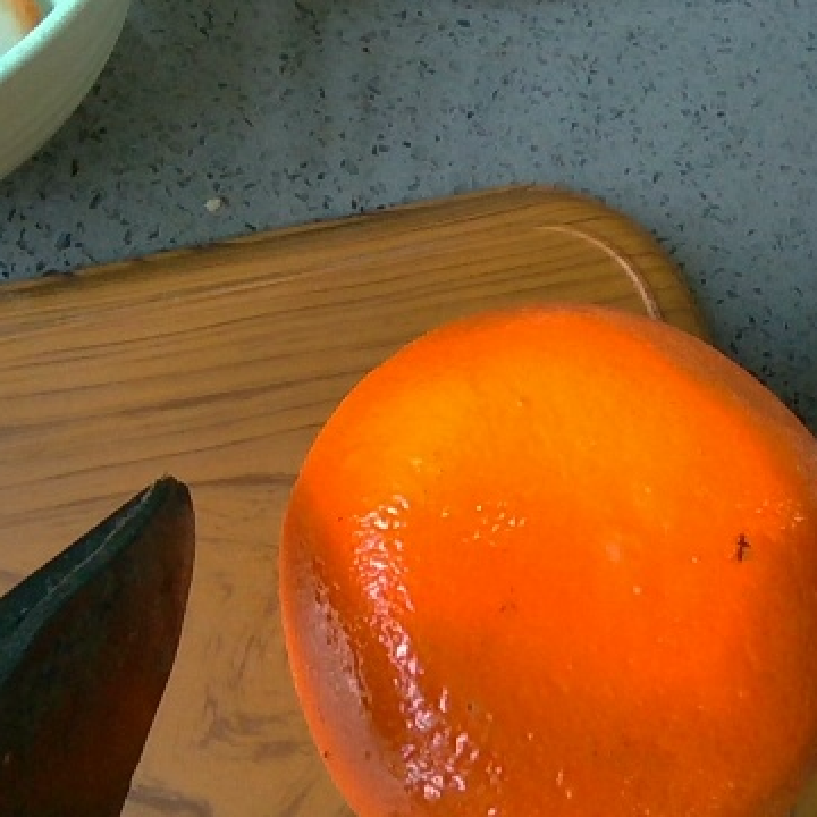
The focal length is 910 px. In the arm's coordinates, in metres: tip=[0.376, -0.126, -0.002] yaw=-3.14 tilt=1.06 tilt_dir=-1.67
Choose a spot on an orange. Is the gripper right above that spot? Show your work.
Orange: at (570, 568)
Spot straight below the gripper: (547, 512)
Error right in the image: about 0.000 m
Error up in the image: about -0.009 m
Image right, in the arm's axes = (cos(yaw), sin(yaw)) = (cos(-3.14), sin(-3.14)) = (-1.000, -0.002)
Image up, in the arm's axes = (-sin(yaw), cos(yaw)) = (0.002, -1.000)
Move = error right * image right + error up * image up = 0.000 * (-1.000, -0.002) + (-0.009) * (0.002, -1.000) = (0.000, 0.009) m
New position = tip + move = (0.376, -0.126) + (0.000, 0.009) = (0.376, -0.117) m
Distance to move = sqrt(0.000^2 + 0.009^2) = 0.009 m
Lined up (within 0.02 m)? 0.009 < 0.02, so yes
